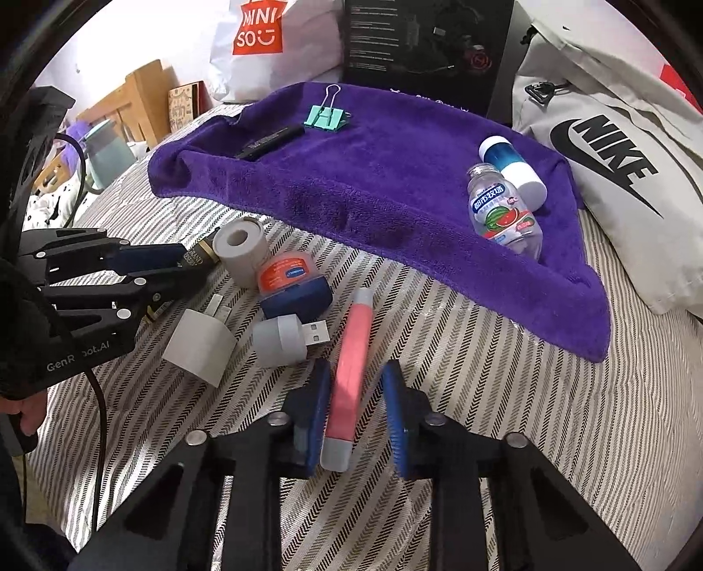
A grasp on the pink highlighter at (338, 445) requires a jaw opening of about 1.2 centimetres.
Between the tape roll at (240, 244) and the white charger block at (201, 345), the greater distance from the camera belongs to the tape roll.
